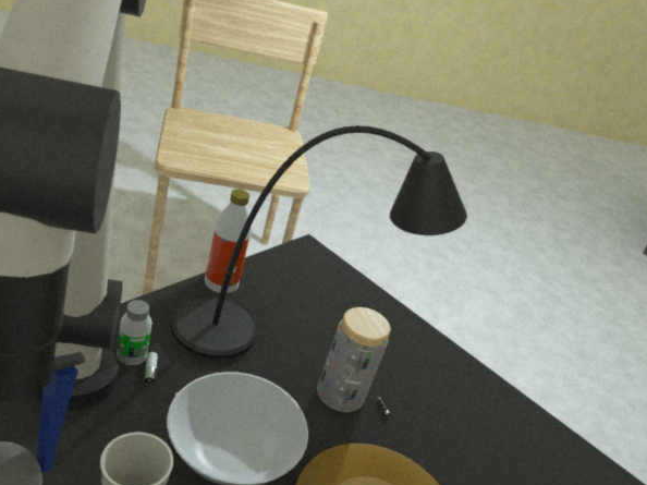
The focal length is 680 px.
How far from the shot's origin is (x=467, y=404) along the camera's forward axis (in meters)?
1.090

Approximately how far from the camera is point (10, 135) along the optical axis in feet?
1.199

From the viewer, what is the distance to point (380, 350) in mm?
948

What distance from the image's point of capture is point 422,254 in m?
2.711

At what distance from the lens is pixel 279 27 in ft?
6.754

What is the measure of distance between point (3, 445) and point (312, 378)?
566 mm

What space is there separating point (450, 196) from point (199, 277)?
0.482 m

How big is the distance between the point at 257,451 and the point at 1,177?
627 millimetres

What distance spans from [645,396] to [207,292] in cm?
178.7

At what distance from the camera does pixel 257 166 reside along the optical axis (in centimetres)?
198.2

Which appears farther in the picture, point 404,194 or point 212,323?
point 212,323

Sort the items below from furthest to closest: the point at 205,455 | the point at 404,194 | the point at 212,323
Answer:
the point at 212,323
the point at 404,194
the point at 205,455

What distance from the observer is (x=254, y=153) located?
2.045 meters

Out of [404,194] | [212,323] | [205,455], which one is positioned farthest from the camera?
[212,323]

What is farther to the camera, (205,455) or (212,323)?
(212,323)

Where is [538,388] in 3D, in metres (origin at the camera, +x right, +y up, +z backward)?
(0.696, -0.472, -2.204)

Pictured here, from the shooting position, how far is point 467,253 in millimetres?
2810

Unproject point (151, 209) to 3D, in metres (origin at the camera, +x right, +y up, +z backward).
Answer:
(-0.625, 0.119, -2.491)

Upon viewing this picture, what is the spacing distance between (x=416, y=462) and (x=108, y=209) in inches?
21.73

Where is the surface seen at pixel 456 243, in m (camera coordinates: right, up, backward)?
(0.558, -0.005, -2.855)

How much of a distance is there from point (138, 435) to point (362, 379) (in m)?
0.334

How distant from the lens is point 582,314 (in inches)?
104.07
